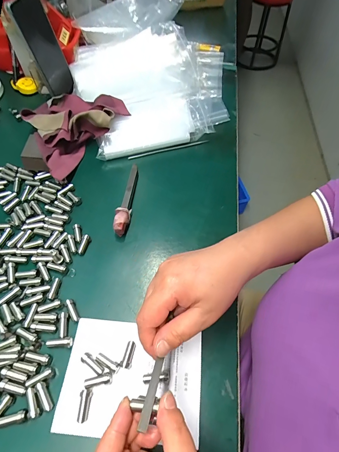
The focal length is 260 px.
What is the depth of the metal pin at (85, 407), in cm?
25.1
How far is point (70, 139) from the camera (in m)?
0.415
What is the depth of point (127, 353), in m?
0.270
